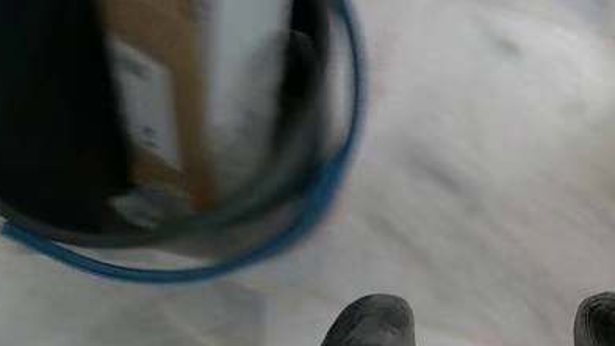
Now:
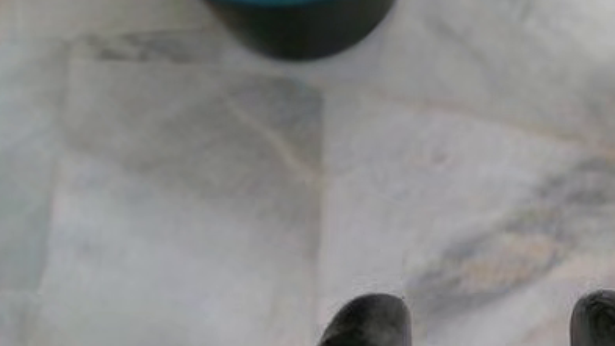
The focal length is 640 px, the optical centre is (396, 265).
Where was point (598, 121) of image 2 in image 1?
[546, 330]
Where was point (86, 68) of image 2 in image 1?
[8, 262]
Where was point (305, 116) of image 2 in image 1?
[245, 323]
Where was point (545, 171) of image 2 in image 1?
out of view
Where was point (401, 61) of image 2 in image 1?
[345, 265]
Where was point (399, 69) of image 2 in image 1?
[343, 274]
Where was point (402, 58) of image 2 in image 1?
[346, 262]
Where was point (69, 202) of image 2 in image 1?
out of view
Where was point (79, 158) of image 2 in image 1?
out of view
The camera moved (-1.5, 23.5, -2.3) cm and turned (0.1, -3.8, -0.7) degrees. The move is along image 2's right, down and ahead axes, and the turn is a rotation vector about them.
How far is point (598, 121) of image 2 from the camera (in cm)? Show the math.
Same point in image 1: (546, 330)
Lens distortion: small
Corrected for the turn = (546, 330) rotated by (-0.1, 3.8, 0.7) degrees = (591, 334)
Parallax in y = 334 − 121 = 213 px
Pixels from centre = 334 − 265 = 69 px
Depth = (focal length × move down − pixels from centre × move ahead) / parallax = (640 × 23.5 − 69 × (-2.3)) / 213 = (15040 − (-158.7)) / 213 = 15198.7 / 213 = 71.4 cm
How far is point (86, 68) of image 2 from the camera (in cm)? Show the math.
Same point in image 1: (8, 262)
Lens distortion: small
Corrected for the turn = (8, 262) rotated by (-0.1, 3.8, 0.7) degrees = (64, 259)
Parallax in y = 259 − 68 = 191 px
Pixels from centre = 259 − 265 = -6 px
Depth = (focal length × move down − pixels from centre × move ahead) / parallax = (640 × 23.5 − (-6) × (-2.3)) / 191 = (15040 − 13.8) / 191 = 15026.2 / 191 = 78.7 cm
